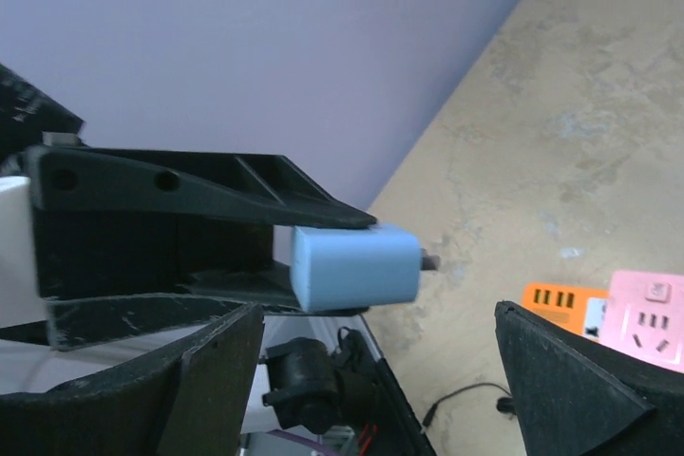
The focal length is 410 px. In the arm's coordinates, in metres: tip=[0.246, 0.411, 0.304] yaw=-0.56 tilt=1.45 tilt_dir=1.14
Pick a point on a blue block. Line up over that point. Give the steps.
Blue block: pixel (355, 268)
Spot straight below the gripper: (644, 411)
Error right in the image ≈ 0.001 m
Error up in the image ≈ 0.011 m
Image right, in the arm's axes = (cos(yaw), sin(yaw)) = (cos(-0.56), sin(-0.56)) = (0.847, -0.531)
Image up, in the arm's axes = (-sin(yaw), cos(yaw)) = (0.531, 0.847)
Move = error right × image right + error up × image up = 0.001 × (0.847, -0.531) + 0.011 × (0.531, 0.847) = (0.007, 0.009) m
New position = tip + move = (0.246, 0.411) + (0.007, 0.009) = (0.253, 0.420) m
Length of the move = √(0.007² + 0.009²) = 0.011 m
Already lined up (within 0.02 m)? 0.011 < 0.02, so yes
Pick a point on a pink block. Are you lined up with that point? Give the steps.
Pink block: pixel (669, 318)
Spot straight below the gripper: (644, 411)
Error right in the image ≈ 0.055 m
Error up in the image ≈ 0.035 m
Image right, in the arm's axes = (cos(yaw), sin(yaw)) = (cos(-0.56), sin(-0.56)) = (0.847, -0.531)
Image up, in the arm's axes = (-sin(yaw), cos(yaw)) = (0.531, 0.847)
Move = error right × image right + error up × image up = 0.055 × (0.847, -0.531) + 0.035 × (0.531, 0.847) = (0.065, 0.000) m
New position = tip + move = (0.246, 0.411) + (0.065, 0.000) = (0.311, 0.411) m
Length of the move = √(0.065² + 0.000²) = 0.065 m
Lined up (within 0.02 m)? 0.065 ≥ 0.02, so no
